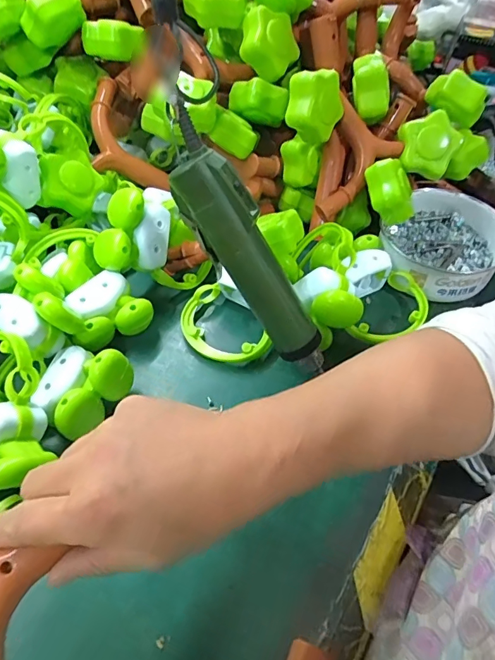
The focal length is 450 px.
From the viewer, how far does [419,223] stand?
557 millimetres

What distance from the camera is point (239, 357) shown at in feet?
1.492

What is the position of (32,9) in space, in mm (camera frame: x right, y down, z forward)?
(-214, -318, 443)

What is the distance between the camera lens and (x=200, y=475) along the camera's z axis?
21.0 centimetres

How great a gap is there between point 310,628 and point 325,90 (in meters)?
0.466

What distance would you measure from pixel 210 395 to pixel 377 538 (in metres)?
0.192

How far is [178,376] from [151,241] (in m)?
0.140

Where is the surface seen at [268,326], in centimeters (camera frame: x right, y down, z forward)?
(1.9, -0.3, 39.5)

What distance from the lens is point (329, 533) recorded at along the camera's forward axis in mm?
364

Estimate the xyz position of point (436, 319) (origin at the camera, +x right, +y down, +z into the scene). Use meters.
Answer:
(0.137, -0.007, 0.327)

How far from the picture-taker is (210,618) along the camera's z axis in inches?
13.11

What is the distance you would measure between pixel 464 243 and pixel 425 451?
0.348 m

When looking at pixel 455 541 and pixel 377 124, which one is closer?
pixel 455 541

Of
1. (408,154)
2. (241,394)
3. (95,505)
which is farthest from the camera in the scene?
(408,154)

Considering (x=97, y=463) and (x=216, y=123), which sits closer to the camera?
(x=97, y=463)

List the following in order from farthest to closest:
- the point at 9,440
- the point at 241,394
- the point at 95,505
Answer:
1. the point at 241,394
2. the point at 9,440
3. the point at 95,505

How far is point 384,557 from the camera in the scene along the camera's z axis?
355 mm

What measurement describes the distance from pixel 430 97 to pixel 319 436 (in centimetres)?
47.4

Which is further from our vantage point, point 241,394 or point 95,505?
point 241,394

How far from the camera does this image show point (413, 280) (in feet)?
1.619

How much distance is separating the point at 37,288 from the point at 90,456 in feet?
0.789

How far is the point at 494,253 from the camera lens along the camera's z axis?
1.728 feet

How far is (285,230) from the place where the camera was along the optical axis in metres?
0.430
